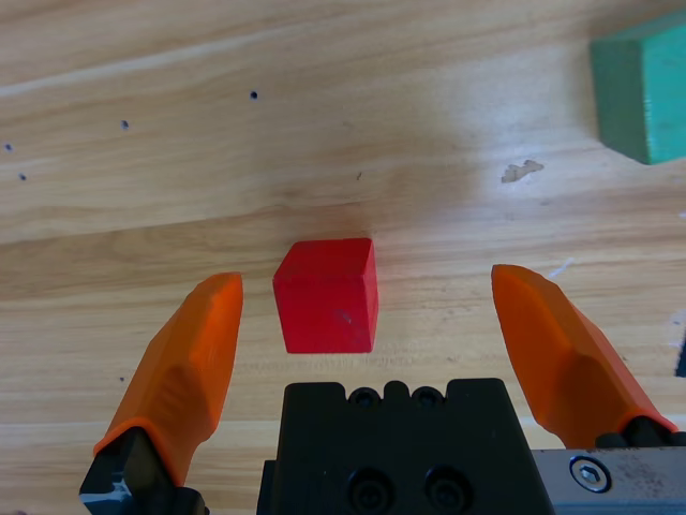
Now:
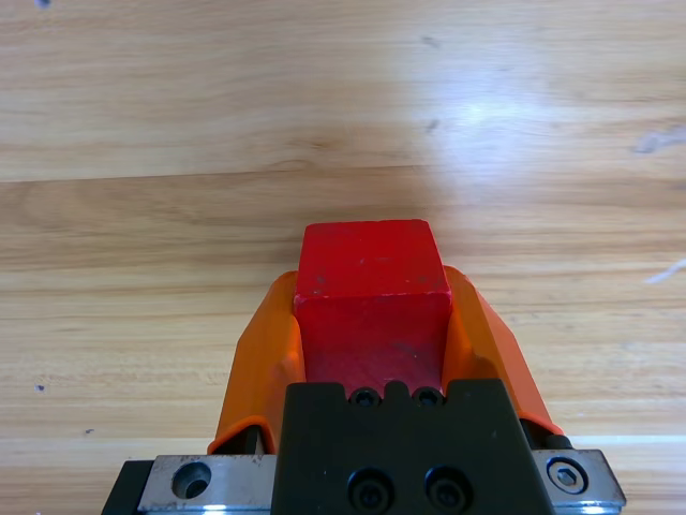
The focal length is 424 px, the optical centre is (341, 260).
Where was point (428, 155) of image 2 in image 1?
[360, 194]
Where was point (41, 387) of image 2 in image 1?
[122, 379]
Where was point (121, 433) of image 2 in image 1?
hidden
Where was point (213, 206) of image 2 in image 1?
[227, 239]
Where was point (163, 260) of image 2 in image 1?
[198, 278]
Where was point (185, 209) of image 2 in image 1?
[210, 242]
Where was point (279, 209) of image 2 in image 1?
[269, 238]
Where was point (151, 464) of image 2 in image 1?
on the gripper
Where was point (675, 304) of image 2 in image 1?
[577, 293]
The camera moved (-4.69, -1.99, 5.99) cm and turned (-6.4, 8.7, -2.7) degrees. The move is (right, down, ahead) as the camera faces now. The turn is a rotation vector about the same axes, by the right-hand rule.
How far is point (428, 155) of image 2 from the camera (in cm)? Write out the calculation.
Same point in image 1: (360, 194)
Lens distortion: small
With the camera's turn undone = (360, 194) rotated by (6.4, -8.7, 2.7) degrees = (299, 143)
Shift in x = 299 - 428 = -129 px
Pixels from centre = 299 - 341 = -42 px
Depth = (focal length * move right - pixels from centre * move ahead) / shift = (424 * (-4.69) - (-42) * 5.99) / (-129) = (-1988.56 - (-251.58)) / (-129) = -1736.98 / (-129) = 13.5 cm
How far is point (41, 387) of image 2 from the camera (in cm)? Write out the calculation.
Same point in image 1: (122, 379)
Lens distortion: small
With the camera's turn undone = (122, 379) rotated by (6.4, -8.7, 2.7) degrees = (35, 326)
Shift in y = 326 - 387 = -61 px
Pixels from centre = 326 - 260 = 66 px
Depth = (focal length * move down - pixels from centre * move ahead) / shift = (424 * (-1.99) - 66 * 5.99) / (-61) = (-843.76 - 395.34) / (-61) = -1239.1 / (-61) = 20.3 cm
